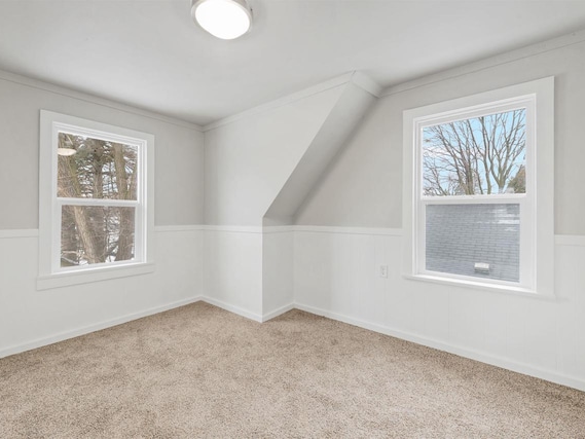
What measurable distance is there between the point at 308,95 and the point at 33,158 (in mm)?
2433

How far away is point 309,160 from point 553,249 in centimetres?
198

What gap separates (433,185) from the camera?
2576 mm

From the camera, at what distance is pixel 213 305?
3.63m

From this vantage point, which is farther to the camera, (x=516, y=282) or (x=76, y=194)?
(x=76, y=194)

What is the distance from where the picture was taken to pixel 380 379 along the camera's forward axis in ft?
6.72

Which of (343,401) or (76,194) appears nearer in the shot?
(343,401)

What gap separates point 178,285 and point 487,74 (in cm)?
369

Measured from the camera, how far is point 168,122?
347cm

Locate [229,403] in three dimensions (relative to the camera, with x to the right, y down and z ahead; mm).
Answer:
(-382, 1120, 1800)

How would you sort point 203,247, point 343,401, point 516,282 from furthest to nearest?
point 203,247
point 516,282
point 343,401

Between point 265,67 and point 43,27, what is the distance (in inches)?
55.2

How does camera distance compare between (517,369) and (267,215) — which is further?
(267,215)

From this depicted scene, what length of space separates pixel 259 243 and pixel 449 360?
198 centimetres

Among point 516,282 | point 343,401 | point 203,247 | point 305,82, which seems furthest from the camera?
point 203,247

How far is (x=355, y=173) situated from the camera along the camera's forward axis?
2.93 metres

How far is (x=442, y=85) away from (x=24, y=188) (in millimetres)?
3568

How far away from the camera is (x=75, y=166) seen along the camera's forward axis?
9.29 feet

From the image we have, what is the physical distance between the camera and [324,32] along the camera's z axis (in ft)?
6.16

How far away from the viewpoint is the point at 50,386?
1.96 metres

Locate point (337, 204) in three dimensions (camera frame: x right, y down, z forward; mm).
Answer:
(471, -161, 3083)

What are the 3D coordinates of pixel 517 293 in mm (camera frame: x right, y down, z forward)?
(1606, 528, 2112)

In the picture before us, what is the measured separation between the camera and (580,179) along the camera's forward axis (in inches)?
74.9
